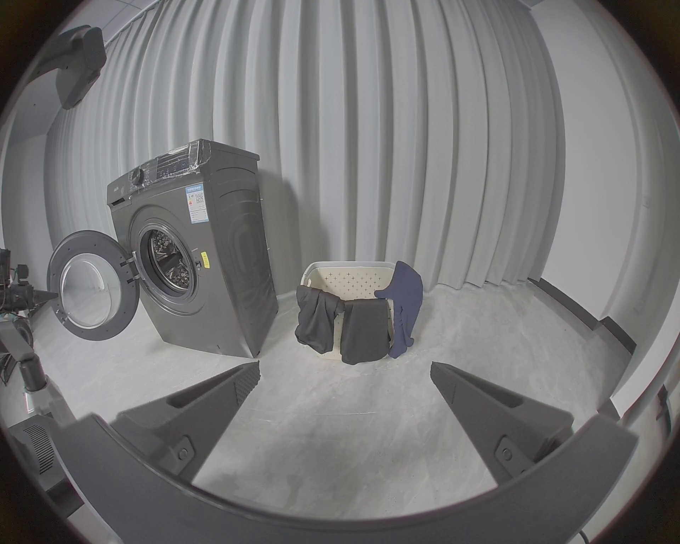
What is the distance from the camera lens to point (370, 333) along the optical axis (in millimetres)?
597

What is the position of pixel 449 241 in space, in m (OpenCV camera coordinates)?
(0.730, -0.209, 1.122)

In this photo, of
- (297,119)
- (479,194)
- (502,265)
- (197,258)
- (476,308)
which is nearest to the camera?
(197,258)

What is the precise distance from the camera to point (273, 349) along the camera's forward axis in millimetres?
799

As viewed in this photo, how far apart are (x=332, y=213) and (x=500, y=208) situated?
3.637ft

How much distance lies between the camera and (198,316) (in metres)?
0.618

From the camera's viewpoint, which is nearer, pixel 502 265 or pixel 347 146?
pixel 347 146

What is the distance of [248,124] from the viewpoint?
758mm

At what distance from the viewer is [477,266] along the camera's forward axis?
3.829 ft

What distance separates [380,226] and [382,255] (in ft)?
0.639

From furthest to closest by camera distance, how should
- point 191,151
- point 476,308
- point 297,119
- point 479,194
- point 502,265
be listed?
1. point 502,265
2. point 476,308
3. point 479,194
4. point 297,119
5. point 191,151

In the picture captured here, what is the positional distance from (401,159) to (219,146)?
0.866 meters

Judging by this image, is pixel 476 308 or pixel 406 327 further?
pixel 476 308

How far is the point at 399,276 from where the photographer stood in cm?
65.5

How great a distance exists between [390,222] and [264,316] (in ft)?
2.837

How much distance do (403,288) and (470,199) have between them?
0.863m

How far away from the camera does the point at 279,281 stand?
1.141 metres

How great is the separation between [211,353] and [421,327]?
3.489 ft

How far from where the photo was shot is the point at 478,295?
1.145 metres

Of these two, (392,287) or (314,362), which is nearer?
(392,287)

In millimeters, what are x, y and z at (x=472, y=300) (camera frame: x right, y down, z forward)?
(916, 194, 1102)

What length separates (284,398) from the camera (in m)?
0.580

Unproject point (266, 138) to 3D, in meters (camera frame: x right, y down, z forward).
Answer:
(-0.384, -0.697, 0.793)
